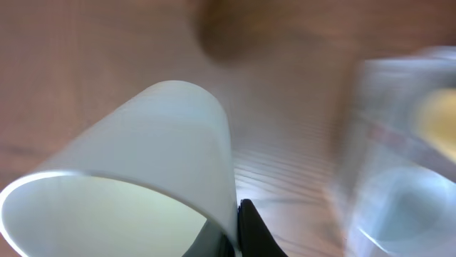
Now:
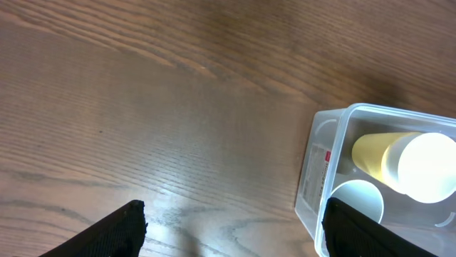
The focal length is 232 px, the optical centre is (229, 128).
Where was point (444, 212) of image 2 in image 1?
out of view
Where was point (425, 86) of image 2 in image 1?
out of view
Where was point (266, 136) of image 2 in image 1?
[276, 99]
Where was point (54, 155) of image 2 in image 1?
[38, 134]
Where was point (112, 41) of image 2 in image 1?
out of view
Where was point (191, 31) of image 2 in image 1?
out of view
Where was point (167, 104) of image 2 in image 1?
[148, 67]
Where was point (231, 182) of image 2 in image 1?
[235, 156]
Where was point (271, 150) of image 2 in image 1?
[284, 116]
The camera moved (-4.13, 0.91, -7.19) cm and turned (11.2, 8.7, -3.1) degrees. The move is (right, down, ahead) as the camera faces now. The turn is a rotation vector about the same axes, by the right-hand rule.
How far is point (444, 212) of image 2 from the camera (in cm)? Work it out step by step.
Same point in image 1: out of view, so can't triangulate
Depth by eye ≈ 38.7 cm
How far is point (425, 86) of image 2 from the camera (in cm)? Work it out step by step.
Same point in image 1: out of view, so can't triangulate
Depth by eye ≈ 36.2 cm
